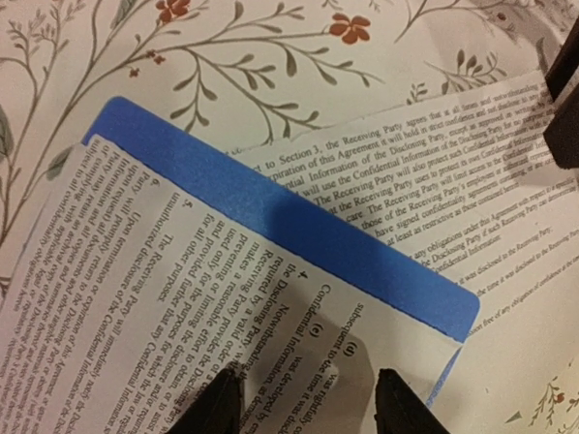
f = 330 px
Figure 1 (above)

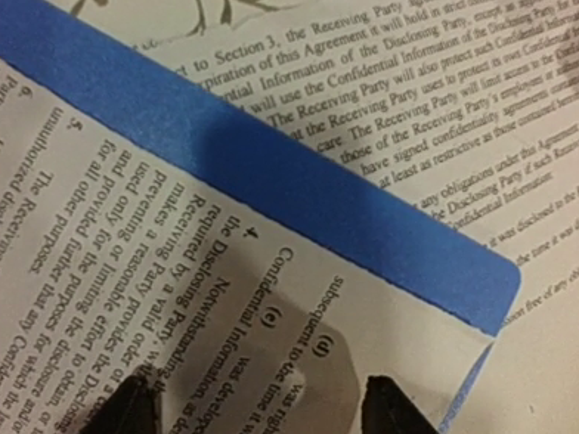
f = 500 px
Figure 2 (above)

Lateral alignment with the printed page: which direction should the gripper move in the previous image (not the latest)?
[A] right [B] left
A
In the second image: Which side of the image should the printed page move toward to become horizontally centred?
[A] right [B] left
B
